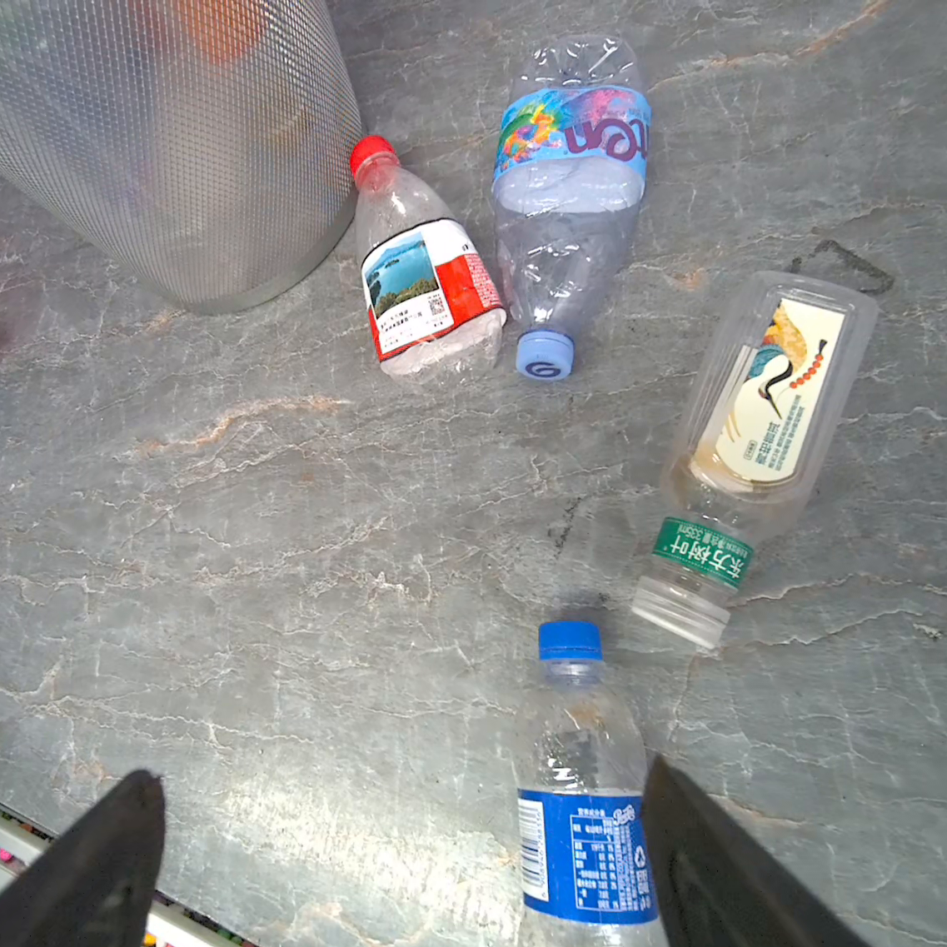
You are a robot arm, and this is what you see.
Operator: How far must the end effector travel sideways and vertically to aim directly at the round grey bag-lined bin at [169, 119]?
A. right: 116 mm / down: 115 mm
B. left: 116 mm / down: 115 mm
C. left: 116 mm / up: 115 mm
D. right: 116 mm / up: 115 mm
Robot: C
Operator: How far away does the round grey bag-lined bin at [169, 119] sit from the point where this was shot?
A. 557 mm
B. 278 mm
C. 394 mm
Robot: B
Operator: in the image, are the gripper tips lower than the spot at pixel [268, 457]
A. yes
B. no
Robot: A
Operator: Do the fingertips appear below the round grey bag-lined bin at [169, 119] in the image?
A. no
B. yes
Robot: B
